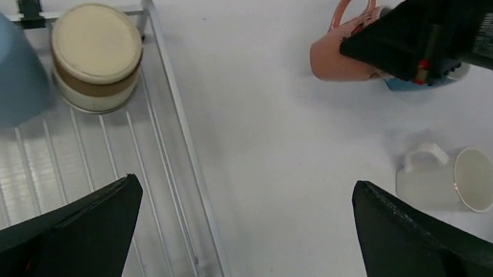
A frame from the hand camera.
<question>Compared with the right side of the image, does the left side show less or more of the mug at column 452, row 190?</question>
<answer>Less.</answer>
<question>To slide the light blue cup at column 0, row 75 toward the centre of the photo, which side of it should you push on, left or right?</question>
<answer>Left.</answer>
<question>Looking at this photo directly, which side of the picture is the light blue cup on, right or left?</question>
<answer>Left.</answer>
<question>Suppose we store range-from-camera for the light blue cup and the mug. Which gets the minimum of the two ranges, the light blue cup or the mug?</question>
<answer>The light blue cup.</answer>
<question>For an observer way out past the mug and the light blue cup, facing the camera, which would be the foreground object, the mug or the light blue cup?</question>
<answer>The mug.</answer>
